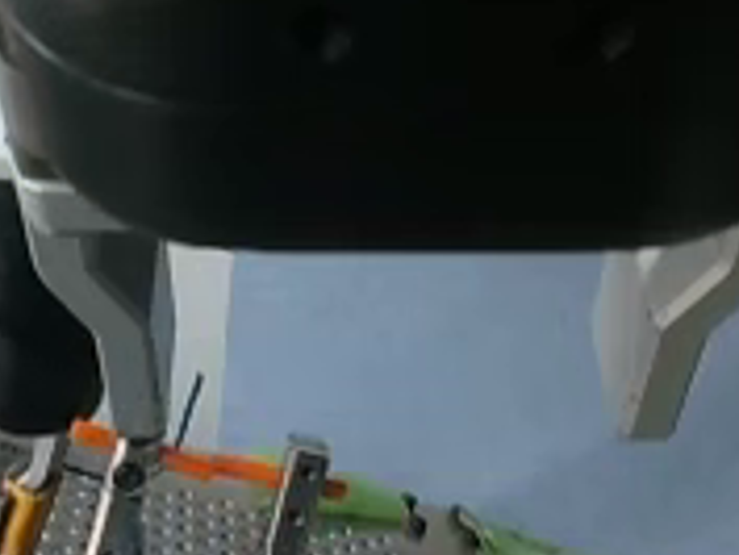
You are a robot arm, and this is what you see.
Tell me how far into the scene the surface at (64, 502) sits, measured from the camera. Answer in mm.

547 mm.

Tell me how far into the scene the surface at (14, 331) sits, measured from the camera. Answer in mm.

347 mm.

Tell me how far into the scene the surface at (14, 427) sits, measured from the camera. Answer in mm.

360 mm.

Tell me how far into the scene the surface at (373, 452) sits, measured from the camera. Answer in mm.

781 mm.

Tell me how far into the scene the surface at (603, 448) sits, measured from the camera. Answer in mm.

829 mm.

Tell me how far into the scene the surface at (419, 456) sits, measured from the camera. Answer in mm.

784 mm.

